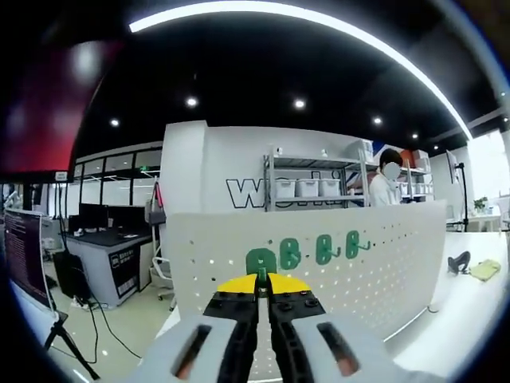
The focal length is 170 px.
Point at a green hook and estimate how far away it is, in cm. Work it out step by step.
Position in the image: (260, 262)
Edge pixels: (245, 264), (276, 264)
Apparent size = 276 − 245 = 31 px
Actual size ≈ 2.4 cm
Distance = focal length × actual size ÷ apparent size = 170 × 2.4 ÷ 31 = 13.2 cm
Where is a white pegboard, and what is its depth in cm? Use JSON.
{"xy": [382, 263], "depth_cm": 22.8}
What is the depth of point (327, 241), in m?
0.22
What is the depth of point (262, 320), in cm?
20.1
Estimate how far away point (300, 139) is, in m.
2.88
